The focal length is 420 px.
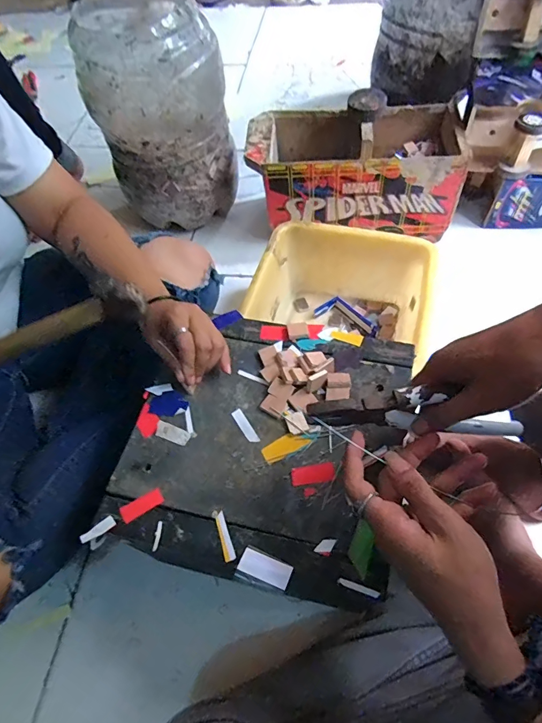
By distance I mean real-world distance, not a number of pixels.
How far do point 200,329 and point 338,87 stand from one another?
1.015 metres

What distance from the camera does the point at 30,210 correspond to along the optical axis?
1.783ft

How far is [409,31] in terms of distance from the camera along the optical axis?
2.914 ft

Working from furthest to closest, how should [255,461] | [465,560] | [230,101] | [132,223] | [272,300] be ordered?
1. [230,101]
2. [132,223]
3. [272,300]
4. [255,461]
5. [465,560]

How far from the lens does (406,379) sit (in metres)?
0.447

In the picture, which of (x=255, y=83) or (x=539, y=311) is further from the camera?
(x=255, y=83)

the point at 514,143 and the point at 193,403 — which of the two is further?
the point at 514,143

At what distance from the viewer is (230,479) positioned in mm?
403

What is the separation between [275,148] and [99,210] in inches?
17.02

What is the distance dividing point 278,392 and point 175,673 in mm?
366

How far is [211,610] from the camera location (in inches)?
19.91

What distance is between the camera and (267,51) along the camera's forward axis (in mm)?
1279

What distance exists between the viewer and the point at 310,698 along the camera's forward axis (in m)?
0.367

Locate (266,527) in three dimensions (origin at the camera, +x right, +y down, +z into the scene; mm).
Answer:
(-4, 155, 374)

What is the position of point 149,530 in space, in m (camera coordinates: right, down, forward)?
(-0.112, 0.158, 0.378)

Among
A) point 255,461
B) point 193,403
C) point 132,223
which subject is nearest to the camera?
point 255,461

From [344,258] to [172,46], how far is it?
39.8 cm

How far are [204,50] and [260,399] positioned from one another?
0.582m

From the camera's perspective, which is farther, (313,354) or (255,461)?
(313,354)

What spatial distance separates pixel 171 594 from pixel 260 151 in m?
0.705

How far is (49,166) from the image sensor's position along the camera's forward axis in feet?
1.794

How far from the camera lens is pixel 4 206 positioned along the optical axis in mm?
522

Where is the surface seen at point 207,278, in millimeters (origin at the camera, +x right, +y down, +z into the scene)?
(-88, -113, 597)
